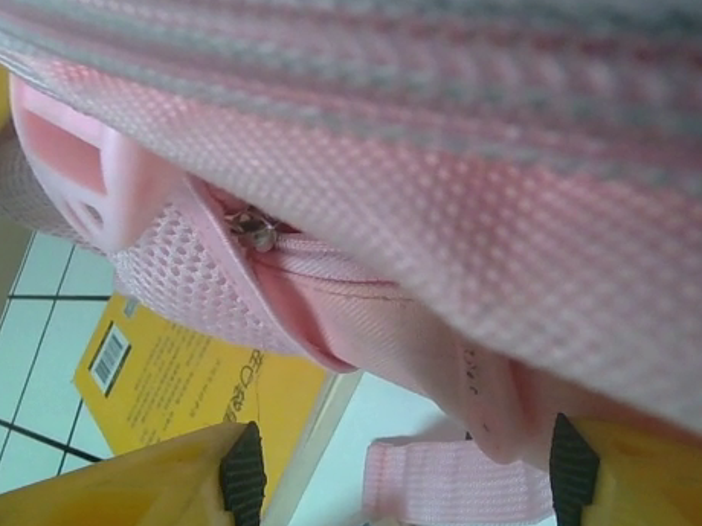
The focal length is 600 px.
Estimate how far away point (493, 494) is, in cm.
19.0
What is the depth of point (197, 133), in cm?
6.3
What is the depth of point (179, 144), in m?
0.065
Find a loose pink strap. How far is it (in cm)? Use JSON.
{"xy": [458, 482], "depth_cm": 19.8}
